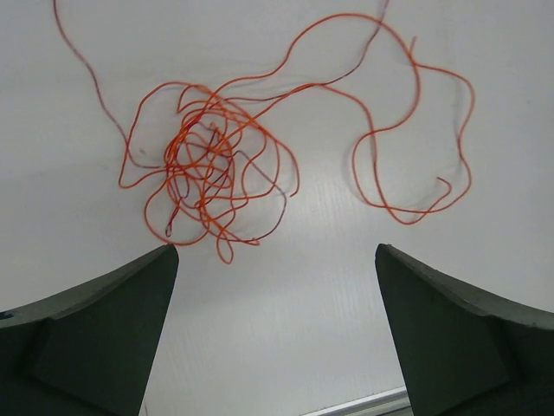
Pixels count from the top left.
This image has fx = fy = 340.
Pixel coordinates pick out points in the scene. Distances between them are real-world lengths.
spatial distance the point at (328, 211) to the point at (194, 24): 0.204m
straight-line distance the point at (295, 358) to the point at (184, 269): 0.136m
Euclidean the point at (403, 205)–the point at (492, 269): 0.121m
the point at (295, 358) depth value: 0.325m
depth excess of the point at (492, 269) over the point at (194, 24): 0.050m
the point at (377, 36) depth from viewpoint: 0.311m
